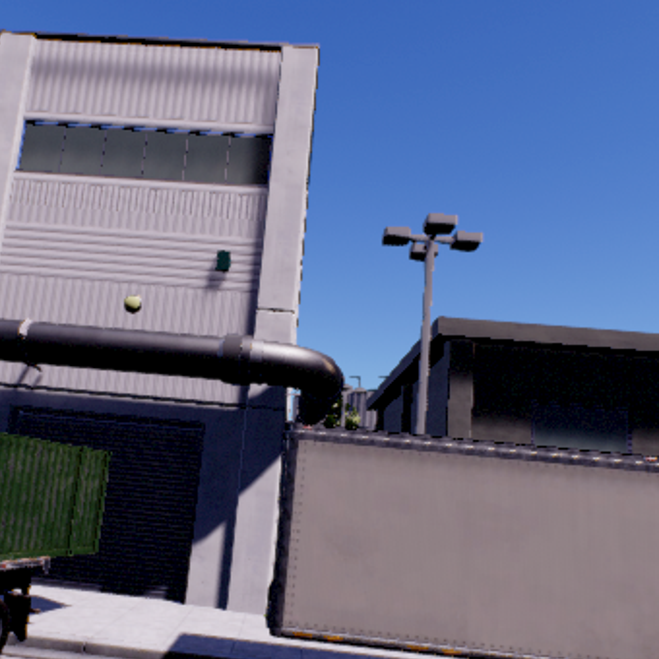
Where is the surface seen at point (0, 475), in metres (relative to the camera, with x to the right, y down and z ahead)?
(-5.47, 2.43, 9.50)

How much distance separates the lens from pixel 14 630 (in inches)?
376

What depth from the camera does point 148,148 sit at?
17225mm

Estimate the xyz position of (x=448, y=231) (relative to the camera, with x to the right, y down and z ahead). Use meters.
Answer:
(2.84, -2.34, 16.34)

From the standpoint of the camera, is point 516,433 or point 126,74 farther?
point 516,433

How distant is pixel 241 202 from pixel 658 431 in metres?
19.8

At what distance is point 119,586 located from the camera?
14.2 m

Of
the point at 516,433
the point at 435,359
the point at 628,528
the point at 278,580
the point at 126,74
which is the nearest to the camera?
the point at 278,580

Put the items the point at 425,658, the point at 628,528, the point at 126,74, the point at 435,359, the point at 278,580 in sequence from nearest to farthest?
the point at 278,580 < the point at 628,528 < the point at 425,658 < the point at 126,74 < the point at 435,359

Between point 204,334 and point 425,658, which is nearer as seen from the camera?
point 425,658

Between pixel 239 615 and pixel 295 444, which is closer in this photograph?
pixel 295 444

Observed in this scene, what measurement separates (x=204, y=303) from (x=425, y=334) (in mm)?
5711

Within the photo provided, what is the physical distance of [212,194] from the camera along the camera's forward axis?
55.3ft

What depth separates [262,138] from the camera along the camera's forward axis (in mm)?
17533

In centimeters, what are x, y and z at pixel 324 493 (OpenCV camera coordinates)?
(-9, 225, 834)

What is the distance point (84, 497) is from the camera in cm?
1184

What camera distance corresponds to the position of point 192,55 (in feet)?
58.8

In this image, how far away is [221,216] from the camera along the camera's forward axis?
16.7m

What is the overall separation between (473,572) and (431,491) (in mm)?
1177

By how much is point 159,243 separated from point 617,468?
12.1 m

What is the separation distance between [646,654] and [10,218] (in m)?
16.7

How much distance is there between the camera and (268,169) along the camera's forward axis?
17.3 m

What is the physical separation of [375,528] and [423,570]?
0.83 metres
